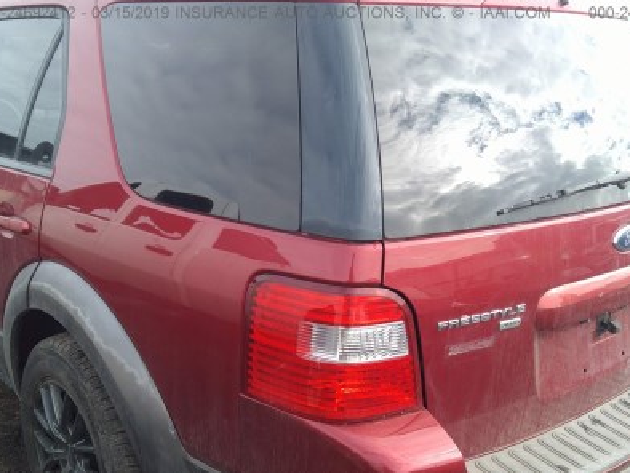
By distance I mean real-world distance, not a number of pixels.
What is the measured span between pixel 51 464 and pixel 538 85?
6.51 feet

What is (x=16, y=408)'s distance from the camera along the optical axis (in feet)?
10.9

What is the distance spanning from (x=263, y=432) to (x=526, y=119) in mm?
1017

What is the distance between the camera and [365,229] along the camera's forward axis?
155 cm

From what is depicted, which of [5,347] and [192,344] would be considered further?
[5,347]

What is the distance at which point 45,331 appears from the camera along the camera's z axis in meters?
2.48

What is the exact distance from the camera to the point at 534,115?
1898mm

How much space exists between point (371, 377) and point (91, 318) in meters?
0.91

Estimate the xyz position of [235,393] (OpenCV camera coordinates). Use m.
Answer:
(-0.19, 0.37, 1.66)

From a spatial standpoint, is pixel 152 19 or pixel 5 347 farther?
pixel 5 347

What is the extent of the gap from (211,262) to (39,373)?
99cm

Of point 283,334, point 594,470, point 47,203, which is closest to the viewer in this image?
point 283,334

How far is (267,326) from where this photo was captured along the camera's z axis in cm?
159

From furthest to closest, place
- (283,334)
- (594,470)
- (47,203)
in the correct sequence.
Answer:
1. (47,203)
2. (594,470)
3. (283,334)

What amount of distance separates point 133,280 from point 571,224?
3.72 feet

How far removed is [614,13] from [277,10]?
4.23 ft

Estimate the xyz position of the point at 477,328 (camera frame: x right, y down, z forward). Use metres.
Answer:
(0.37, 0.21, 1.67)

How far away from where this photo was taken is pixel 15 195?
2.39 metres

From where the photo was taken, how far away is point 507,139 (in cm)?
181

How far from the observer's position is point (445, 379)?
164 centimetres

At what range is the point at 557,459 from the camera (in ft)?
6.07

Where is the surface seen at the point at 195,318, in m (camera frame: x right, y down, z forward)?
(-0.29, 0.20, 1.72)

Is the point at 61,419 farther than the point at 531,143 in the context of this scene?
Yes
